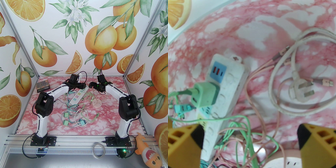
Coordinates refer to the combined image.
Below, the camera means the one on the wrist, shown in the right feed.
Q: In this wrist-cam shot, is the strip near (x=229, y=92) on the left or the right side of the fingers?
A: left
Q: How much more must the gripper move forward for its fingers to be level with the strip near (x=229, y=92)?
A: 0.101 m
